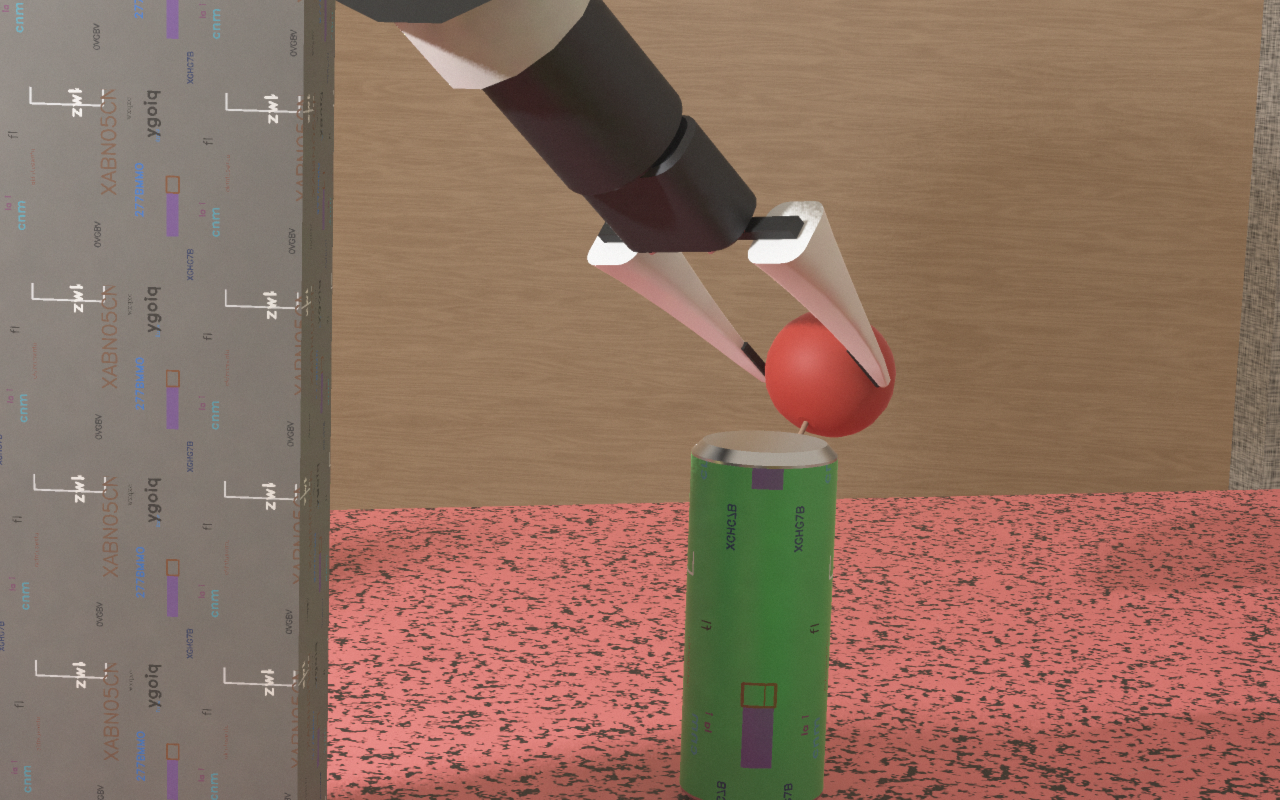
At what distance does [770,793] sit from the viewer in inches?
33.45

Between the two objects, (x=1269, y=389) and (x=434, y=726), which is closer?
(x=434, y=726)

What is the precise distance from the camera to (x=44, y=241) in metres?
0.67

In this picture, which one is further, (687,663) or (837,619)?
(837,619)

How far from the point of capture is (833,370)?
3.461 ft

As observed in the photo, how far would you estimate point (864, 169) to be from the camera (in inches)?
127.62

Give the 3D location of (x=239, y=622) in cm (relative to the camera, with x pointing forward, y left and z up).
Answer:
(68.4, 11.6, -6.4)

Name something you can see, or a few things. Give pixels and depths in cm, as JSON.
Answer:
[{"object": "can", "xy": [758, 616], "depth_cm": 83.9}]

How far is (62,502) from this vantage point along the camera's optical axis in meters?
0.68

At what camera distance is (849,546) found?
1.30m

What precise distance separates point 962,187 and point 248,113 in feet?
8.64

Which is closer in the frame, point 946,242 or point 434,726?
point 434,726

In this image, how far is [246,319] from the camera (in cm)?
66.9

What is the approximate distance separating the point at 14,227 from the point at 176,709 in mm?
146

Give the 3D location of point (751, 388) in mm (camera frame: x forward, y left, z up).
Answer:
(3309, -156, 16)

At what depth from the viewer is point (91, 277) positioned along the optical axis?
66.9cm

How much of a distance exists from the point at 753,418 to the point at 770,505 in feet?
8.16

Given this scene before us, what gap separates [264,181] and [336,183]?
2.71 m
